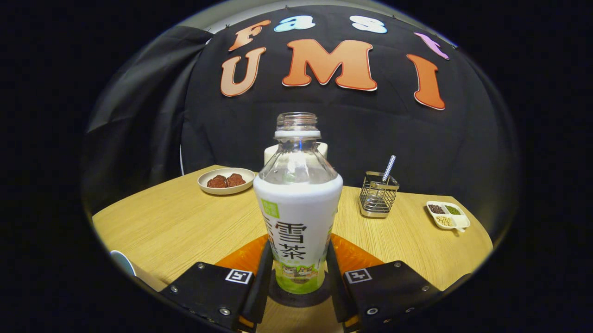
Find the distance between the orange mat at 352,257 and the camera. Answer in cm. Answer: 9 cm
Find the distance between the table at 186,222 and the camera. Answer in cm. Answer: 23 cm
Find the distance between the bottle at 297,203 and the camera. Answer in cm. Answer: 8 cm
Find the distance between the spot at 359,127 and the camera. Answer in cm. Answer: 42 cm
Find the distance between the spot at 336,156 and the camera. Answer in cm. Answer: 47 cm
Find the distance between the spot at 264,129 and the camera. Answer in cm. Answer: 53 cm
